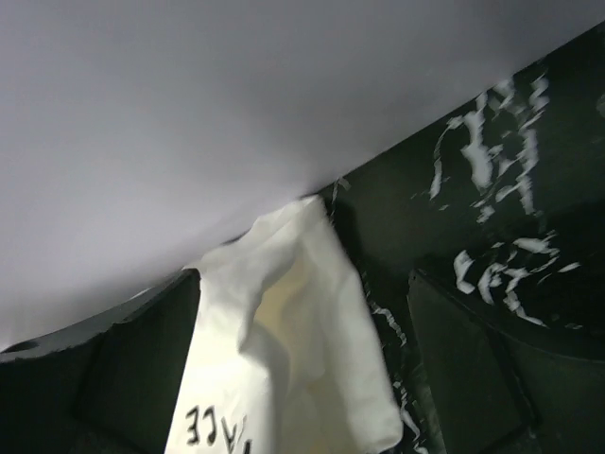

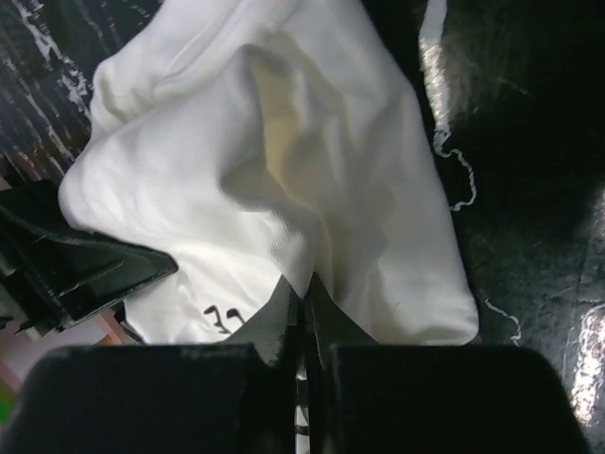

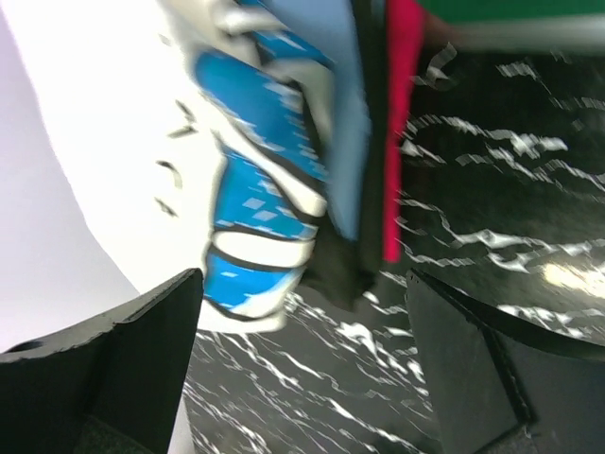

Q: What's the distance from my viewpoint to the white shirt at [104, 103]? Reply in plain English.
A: It's 22.4 cm away.
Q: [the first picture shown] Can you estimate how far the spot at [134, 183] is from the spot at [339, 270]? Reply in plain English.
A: Just about 12.5 cm.
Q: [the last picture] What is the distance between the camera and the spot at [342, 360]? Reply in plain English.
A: 39.7 cm.
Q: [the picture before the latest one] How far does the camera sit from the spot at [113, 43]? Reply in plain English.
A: Roughly 19.2 cm.
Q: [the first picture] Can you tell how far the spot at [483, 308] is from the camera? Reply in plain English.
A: Looks like 10.1 cm.
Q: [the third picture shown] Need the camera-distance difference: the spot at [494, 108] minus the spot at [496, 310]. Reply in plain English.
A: 12.5 cm more distance.
